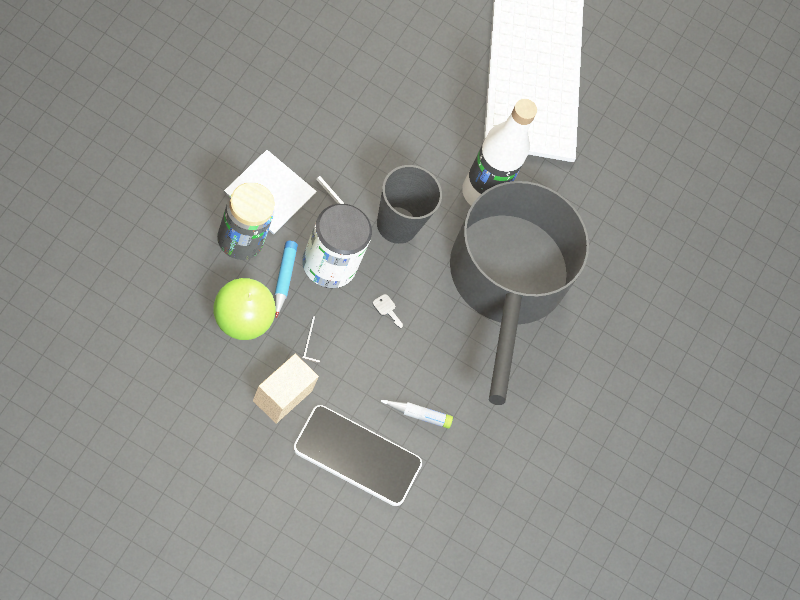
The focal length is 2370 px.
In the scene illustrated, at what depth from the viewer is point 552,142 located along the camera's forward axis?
10.823 feet

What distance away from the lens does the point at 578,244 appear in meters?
3.183

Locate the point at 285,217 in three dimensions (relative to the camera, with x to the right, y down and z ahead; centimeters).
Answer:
(-15.3, -11.0, 317.6)

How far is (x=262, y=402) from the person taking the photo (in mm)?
3038

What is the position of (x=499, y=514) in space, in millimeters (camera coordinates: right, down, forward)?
(128, 277, 3063)

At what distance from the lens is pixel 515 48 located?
3352mm

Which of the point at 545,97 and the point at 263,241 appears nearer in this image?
the point at 263,241

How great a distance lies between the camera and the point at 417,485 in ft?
10.026

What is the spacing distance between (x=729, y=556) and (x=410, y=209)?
0.628 meters

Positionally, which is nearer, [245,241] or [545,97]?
[245,241]

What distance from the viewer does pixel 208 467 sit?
300.7 centimetres

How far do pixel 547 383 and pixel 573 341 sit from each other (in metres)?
0.075

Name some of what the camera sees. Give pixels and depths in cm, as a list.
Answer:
- pot [517,261]: 322.2 cm
- box [285,388]: 301.9 cm

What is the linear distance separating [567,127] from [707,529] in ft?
1.978

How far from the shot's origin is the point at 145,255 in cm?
311.4

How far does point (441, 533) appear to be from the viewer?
303.5cm

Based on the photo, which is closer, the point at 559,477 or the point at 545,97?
the point at 559,477

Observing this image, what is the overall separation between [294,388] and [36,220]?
412mm
